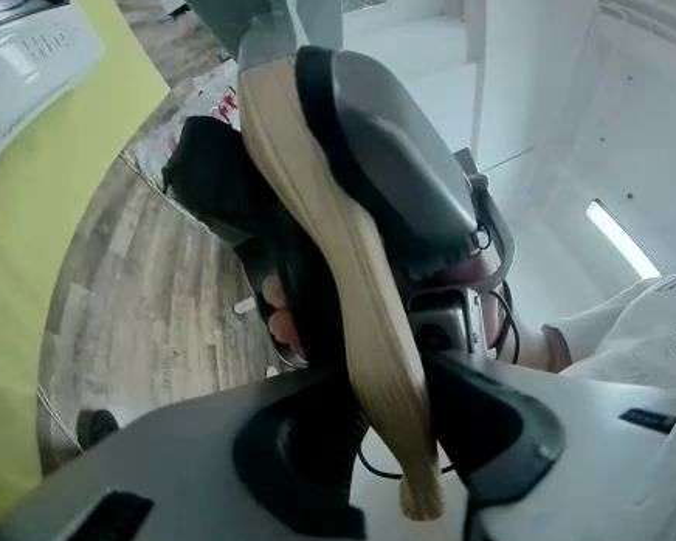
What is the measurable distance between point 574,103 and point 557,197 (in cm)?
123.6

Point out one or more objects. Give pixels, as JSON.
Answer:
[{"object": "handle", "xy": [352, 290]}]

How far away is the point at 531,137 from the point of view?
1575 millimetres

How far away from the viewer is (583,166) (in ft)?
4.802

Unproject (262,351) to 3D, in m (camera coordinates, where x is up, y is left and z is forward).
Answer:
(-0.618, 0.584, 1.815)

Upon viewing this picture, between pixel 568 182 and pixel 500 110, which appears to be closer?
pixel 500 110

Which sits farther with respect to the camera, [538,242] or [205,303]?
[538,242]

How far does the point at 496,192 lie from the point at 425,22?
2527 mm

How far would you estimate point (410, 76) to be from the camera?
1.147 m

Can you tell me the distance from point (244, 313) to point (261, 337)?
22.8cm

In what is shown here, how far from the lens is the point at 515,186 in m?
2.185

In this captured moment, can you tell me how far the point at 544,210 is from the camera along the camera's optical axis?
2.311 meters

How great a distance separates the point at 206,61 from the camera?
87.22 inches

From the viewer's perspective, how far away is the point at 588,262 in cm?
194.8

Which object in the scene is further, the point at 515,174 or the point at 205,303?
the point at 515,174

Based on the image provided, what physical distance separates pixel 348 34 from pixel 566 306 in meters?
4.623

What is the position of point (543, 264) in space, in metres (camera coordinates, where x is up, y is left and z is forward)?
(-0.004, -2.791, 2.443)

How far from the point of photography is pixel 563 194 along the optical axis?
6.194ft
